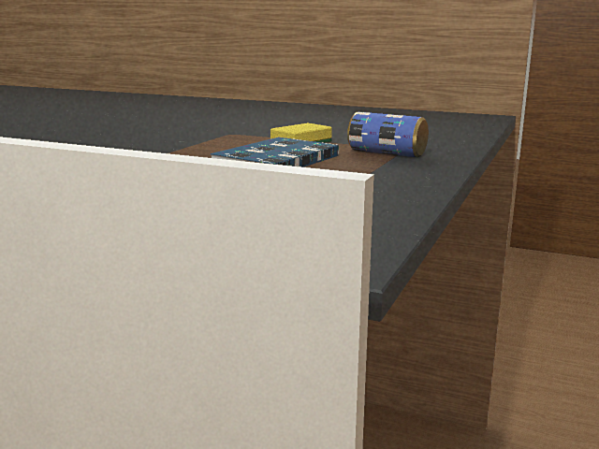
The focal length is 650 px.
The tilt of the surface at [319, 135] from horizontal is 90 degrees.
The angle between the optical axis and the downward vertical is 72 degrees.
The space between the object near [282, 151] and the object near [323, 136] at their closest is 0.008 metres.
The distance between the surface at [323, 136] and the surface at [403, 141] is 0.188 metres.
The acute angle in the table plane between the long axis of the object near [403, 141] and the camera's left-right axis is 30 degrees.
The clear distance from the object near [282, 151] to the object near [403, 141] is 0.029 metres.
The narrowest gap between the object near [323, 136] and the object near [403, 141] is 0.072 metres.
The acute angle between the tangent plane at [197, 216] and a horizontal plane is 90 degrees.
